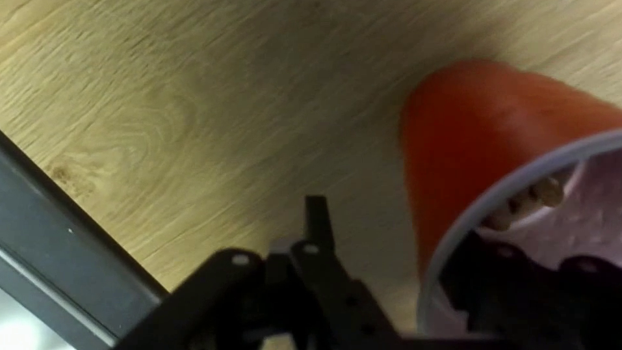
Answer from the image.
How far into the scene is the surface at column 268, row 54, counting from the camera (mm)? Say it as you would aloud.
two hundred twenty-five millimetres

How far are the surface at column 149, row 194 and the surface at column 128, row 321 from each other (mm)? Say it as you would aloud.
one hundred one millimetres

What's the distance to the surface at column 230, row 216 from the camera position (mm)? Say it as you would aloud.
two hundred sixty-five millimetres

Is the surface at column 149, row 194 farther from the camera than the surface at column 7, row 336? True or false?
false

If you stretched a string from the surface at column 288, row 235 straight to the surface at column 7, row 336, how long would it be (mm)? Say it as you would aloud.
two hundred eighteen millimetres

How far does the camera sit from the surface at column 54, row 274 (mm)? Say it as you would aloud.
two hundred eighty-two millimetres

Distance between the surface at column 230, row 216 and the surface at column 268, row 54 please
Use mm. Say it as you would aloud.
ninety-three millimetres

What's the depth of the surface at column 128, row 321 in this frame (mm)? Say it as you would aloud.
three hundred one millimetres

